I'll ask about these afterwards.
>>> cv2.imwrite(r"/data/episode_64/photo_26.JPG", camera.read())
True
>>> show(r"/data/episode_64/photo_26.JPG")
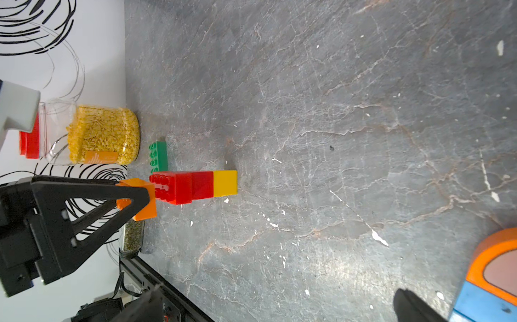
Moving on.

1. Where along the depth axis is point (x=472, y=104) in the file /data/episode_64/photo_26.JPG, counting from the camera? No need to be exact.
15 cm.
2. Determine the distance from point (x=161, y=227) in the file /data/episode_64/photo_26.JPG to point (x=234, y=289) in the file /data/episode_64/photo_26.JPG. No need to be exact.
26 cm.
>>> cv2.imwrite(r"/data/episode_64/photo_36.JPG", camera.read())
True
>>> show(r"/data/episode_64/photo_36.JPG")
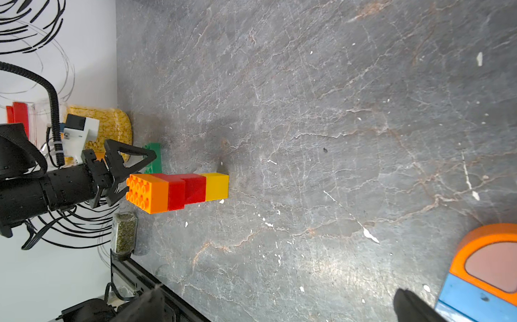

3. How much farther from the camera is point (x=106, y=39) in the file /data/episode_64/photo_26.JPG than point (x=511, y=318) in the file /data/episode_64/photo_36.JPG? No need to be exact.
60 cm.
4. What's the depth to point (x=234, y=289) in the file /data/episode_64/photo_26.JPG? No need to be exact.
34 cm.
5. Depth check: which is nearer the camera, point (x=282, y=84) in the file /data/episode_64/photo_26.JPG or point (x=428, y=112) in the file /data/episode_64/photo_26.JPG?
Point (x=428, y=112) in the file /data/episode_64/photo_26.JPG.
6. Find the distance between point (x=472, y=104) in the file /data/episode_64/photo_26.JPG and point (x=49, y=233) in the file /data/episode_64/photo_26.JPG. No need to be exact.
31 cm.
